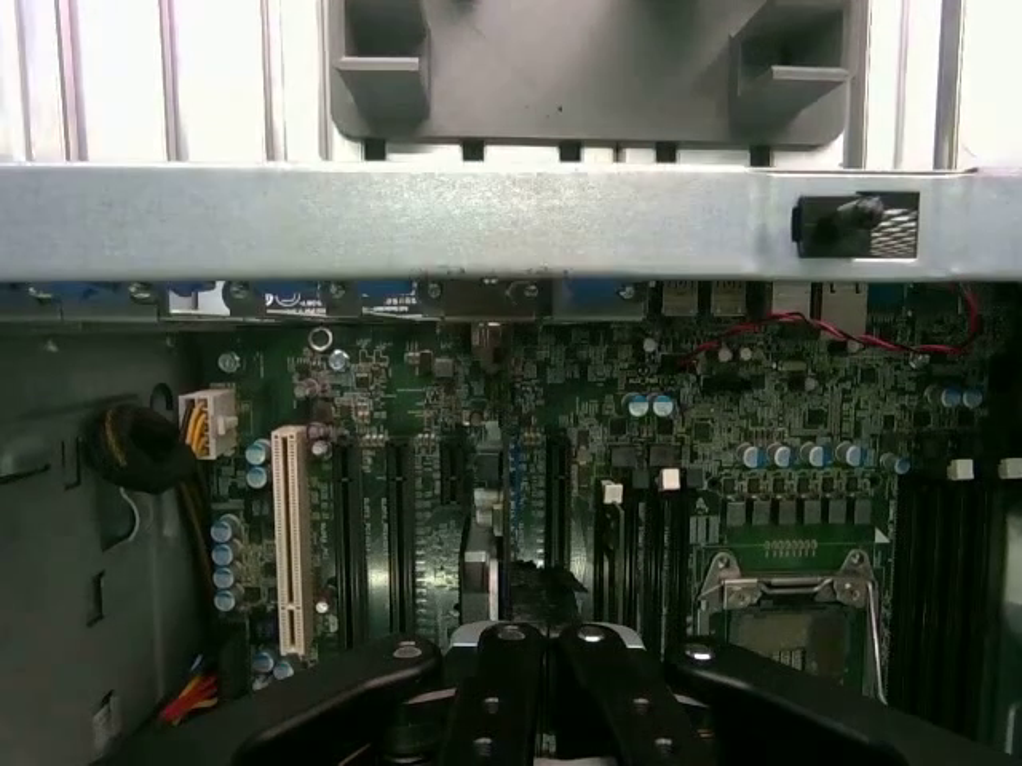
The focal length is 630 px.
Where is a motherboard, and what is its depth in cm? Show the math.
Pixel: (673, 474)
Edge pixels: (211, 482), (897, 491)
Span in the image = sqrt((897 - 211)**2 + (491 - 482)**2) = 686 px
Physical span ~ 27.4 cm
Depth = focal length * physical span / span in the image = 630 * 27.4 / 686 = 25.2 cm
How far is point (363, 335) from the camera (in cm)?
24.1
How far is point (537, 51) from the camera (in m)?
0.25
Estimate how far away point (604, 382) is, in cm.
24.6
